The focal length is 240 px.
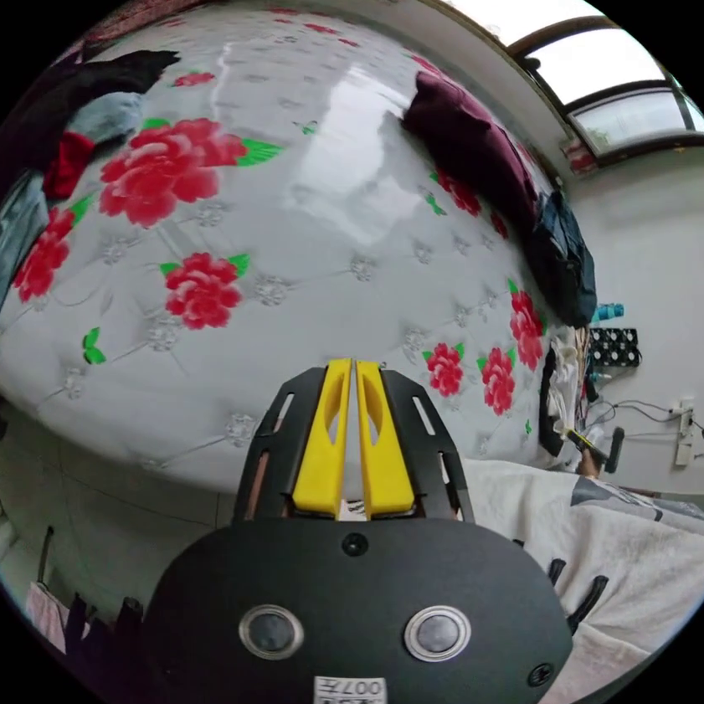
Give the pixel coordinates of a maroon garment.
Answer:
(466, 141)

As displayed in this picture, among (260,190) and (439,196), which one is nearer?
(260,190)

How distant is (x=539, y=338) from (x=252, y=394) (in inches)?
27.90

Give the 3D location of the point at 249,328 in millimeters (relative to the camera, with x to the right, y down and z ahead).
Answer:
(-107, -25, 231)

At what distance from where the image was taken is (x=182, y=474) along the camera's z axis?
0.610ft

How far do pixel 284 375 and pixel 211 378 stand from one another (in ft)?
0.248

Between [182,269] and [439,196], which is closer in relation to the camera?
[182,269]

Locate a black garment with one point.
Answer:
[115,70]

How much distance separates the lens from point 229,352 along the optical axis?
8.71 inches

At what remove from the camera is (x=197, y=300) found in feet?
0.689

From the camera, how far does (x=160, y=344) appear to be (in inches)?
7.48

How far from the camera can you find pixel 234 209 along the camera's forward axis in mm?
231

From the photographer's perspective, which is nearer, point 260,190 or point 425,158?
point 260,190

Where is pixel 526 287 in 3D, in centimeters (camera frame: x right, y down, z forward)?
(47.3, -18.2, 52.5)

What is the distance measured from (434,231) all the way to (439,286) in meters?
0.108

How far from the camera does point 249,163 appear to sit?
0.239 meters

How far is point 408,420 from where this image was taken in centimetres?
8.5

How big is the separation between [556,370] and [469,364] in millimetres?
443

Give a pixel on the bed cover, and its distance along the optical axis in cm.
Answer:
(308,229), 26.9 cm

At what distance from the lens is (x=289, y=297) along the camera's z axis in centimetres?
25.3
